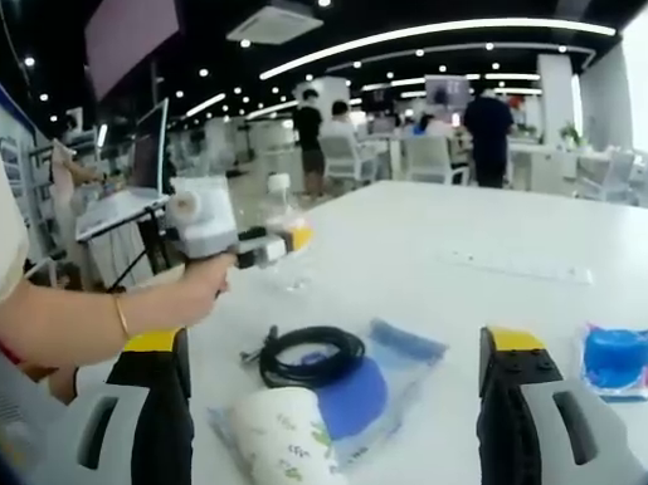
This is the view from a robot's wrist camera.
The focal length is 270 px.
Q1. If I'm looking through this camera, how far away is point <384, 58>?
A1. ~445.3 centimetres

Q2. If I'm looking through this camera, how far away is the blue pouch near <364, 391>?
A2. ~21.6 centimetres

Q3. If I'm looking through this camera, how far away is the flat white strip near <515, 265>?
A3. ~37.0 centimetres

